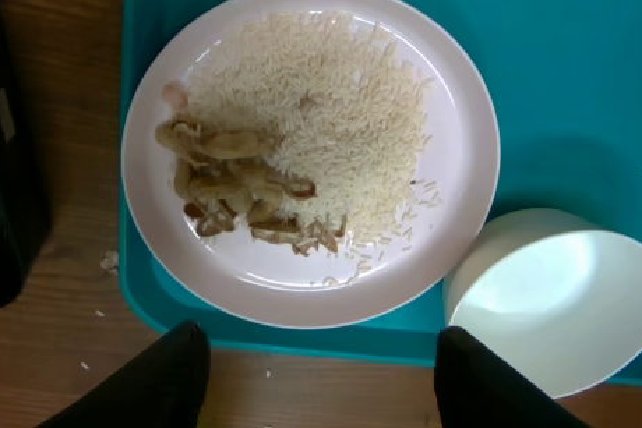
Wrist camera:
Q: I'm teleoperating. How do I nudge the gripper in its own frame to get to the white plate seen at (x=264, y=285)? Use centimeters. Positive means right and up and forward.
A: -3.4, -9.7, +14.2
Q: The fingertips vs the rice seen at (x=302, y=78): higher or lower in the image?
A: lower
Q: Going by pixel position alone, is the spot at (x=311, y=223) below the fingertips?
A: no
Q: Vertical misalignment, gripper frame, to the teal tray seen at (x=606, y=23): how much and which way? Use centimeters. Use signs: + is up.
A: +4.7
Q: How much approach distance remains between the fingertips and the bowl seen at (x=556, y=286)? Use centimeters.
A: 15.8
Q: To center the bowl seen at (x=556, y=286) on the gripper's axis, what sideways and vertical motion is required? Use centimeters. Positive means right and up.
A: +14.8, -11.2
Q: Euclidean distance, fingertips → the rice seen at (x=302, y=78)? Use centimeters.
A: 14.4
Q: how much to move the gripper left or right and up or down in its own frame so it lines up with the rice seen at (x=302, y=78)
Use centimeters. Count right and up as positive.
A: -1.0, +2.3
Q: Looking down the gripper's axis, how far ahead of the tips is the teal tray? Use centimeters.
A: 16.5
